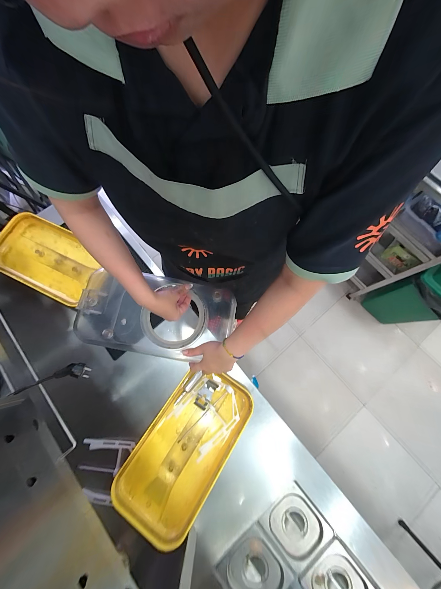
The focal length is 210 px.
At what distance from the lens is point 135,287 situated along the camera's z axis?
0.41 m

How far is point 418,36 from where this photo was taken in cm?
11.1

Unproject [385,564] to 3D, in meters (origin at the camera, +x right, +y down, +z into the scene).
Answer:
(0.464, 0.760, 0.591)

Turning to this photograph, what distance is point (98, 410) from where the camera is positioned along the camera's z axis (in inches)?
31.44

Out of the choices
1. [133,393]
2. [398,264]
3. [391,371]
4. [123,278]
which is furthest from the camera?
[391,371]

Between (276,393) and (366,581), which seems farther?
(276,393)

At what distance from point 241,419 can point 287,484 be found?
0.783 ft

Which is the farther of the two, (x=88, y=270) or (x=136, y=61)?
(x=88, y=270)

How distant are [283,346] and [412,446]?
3.195 ft

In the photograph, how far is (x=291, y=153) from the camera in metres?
0.17

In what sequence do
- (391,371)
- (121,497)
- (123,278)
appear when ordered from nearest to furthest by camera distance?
(123,278)
(121,497)
(391,371)

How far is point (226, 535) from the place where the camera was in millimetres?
607

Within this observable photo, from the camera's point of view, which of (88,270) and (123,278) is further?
(88,270)

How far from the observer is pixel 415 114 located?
130mm

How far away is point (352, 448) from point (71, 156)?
190.7cm

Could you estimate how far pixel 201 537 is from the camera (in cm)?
59.8

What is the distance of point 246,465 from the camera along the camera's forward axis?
657 millimetres

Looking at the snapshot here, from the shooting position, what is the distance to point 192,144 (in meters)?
0.19

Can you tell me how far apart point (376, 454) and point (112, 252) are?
1.90 m

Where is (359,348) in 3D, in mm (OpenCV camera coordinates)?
(1037, 404, 1562)

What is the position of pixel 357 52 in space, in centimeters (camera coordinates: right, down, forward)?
(8.1, -14.3, 12.4)

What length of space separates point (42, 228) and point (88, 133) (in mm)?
877

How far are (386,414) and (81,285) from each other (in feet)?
6.23
